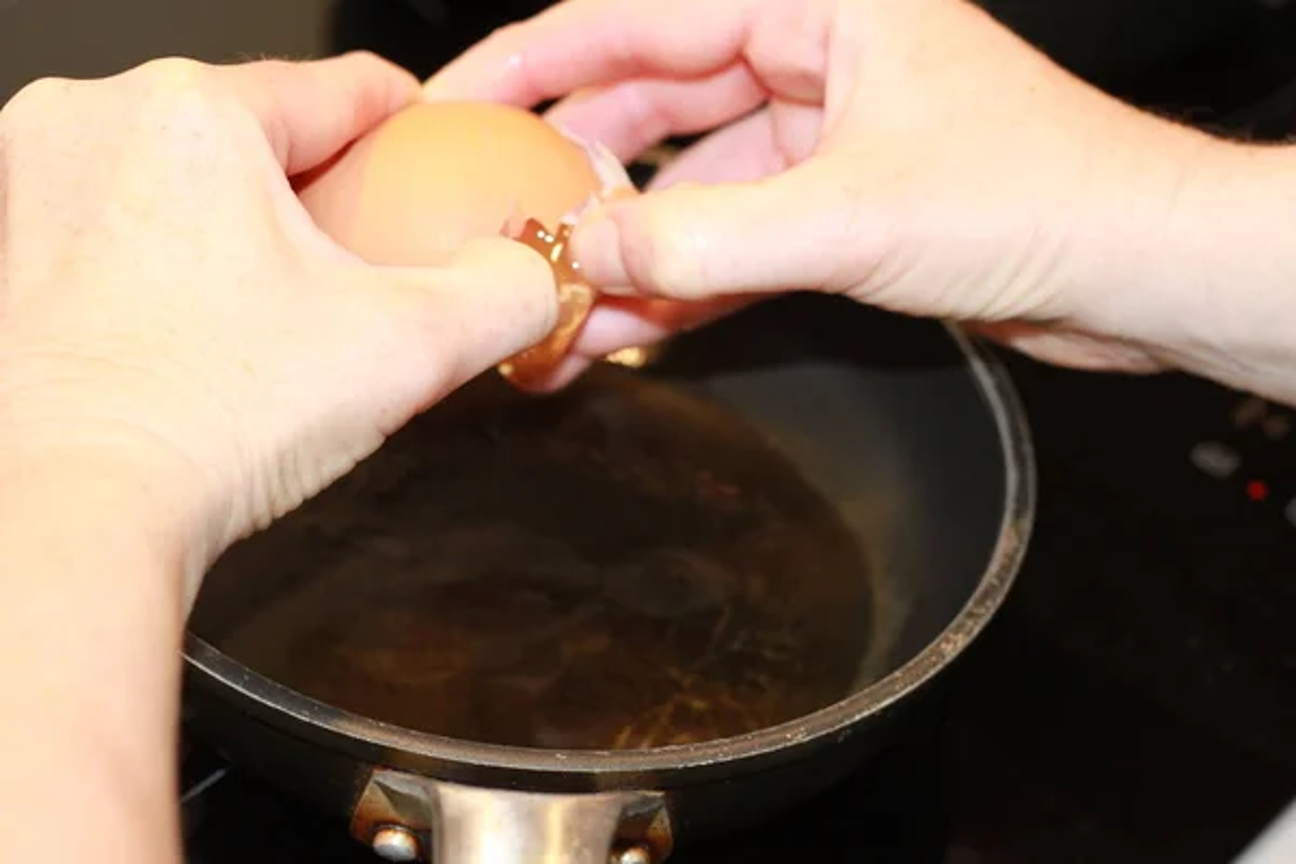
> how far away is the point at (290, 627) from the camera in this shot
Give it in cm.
41.4 cm
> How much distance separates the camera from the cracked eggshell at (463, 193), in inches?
15.7 in
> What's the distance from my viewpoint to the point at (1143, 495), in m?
0.473 m
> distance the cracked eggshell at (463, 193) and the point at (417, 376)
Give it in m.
0.061 m
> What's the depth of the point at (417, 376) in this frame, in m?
0.346 m
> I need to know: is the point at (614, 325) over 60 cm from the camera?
nope
